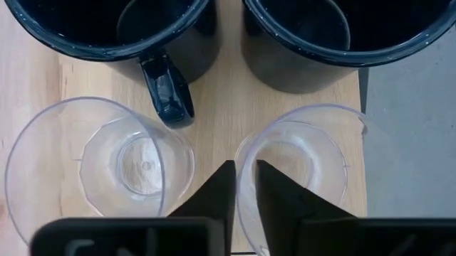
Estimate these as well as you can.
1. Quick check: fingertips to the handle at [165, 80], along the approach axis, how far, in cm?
2.2 centimeters
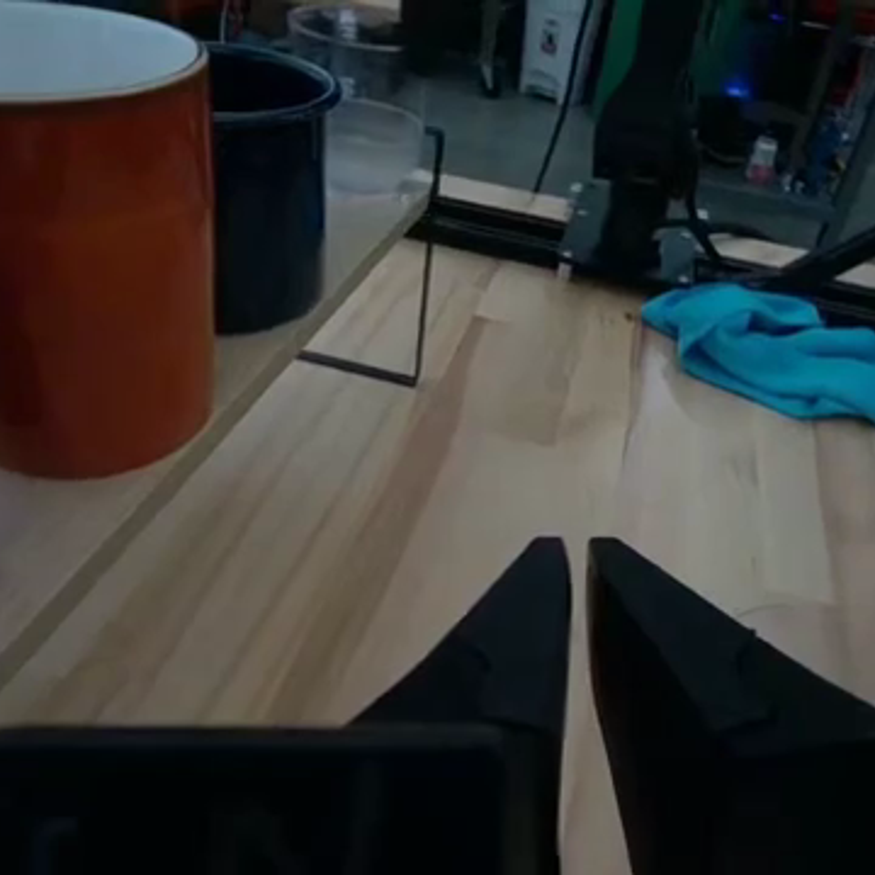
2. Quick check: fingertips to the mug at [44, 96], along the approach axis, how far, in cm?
9.3 centimeters
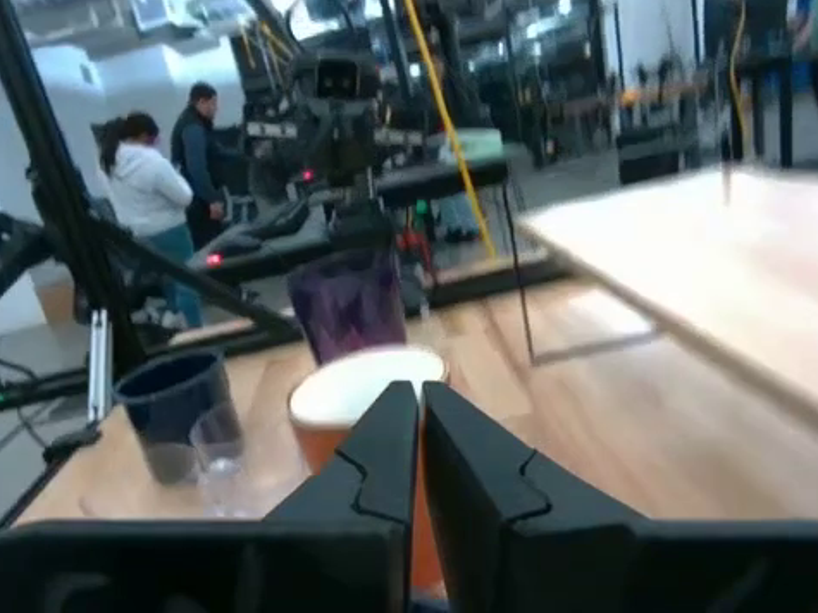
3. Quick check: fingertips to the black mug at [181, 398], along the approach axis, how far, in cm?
31.2 centimeters
